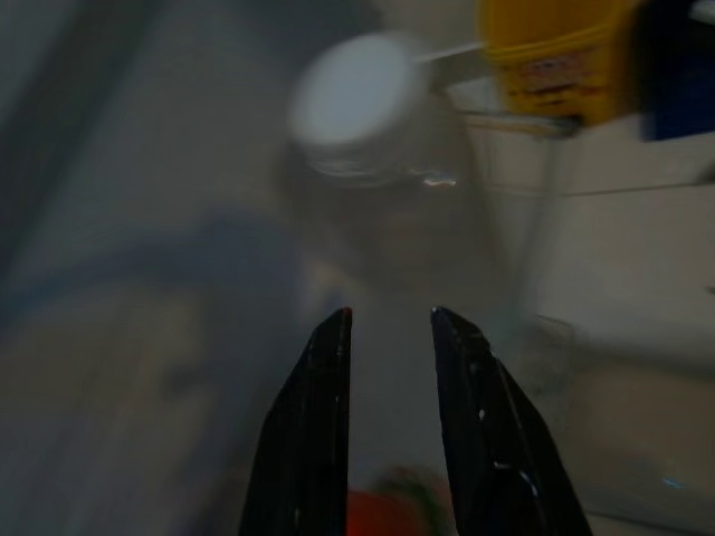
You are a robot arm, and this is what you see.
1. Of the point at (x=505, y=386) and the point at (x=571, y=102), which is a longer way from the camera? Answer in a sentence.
When the point at (x=505, y=386) and the point at (x=571, y=102) are compared by camera distance, the farther is the point at (x=571, y=102).
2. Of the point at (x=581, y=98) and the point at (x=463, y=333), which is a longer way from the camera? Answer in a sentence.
When the point at (x=581, y=98) and the point at (x=463, y=333) are compared by camera distance, the farther is the point at (x=581, y=98).
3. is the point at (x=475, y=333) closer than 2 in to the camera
no
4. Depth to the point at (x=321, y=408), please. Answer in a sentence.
Seen from the camera, the point at (x=321, y=408) lies at a depth of 3.0 in.
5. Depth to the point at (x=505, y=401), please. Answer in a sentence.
Along the camera's viewing axis, the point at (x=505, y=401) is 3.0 in out.
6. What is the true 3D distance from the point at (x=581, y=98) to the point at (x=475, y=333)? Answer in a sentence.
A string stretched from the point at (x=581, y=98) to the point at (x=475, y=333) would measure 37.0 in.
